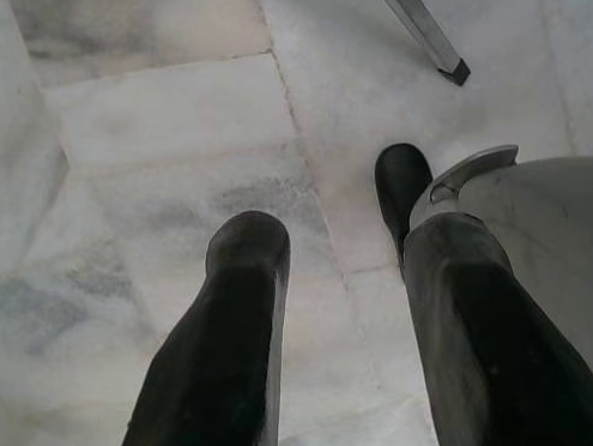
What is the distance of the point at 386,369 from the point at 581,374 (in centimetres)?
56.7

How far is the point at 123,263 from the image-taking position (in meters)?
0.609

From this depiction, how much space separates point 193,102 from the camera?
56.6 cm

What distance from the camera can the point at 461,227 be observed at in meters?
0.091

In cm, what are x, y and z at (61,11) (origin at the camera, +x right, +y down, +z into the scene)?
(-27.3, -24.6, 56.1)

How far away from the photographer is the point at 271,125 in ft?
1.848

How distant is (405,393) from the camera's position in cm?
60.1

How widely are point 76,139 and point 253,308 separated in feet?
1.939

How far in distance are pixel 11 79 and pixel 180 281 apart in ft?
1.035

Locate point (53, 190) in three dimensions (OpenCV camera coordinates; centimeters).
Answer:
(-30.0, -4.1, 60.1)

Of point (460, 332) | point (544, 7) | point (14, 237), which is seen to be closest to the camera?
point (460, 332)

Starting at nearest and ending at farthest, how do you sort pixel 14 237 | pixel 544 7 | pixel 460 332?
pixel 460 332 < pixel 544 7 < pixel 14 237

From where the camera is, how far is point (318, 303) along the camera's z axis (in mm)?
595

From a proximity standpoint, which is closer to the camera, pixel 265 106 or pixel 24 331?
pixel 265 106

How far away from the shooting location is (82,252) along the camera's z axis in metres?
0.611

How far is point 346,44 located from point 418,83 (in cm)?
9.2

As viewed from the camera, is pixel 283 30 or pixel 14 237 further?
pixel 14 237

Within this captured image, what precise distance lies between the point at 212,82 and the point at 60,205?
0.246 meters

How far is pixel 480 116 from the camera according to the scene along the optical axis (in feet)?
1.769

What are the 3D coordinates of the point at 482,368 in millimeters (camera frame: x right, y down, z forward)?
(25, 19, 63)

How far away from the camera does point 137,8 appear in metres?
0.553

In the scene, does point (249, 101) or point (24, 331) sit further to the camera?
point (24, 331)

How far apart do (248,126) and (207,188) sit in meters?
0.090
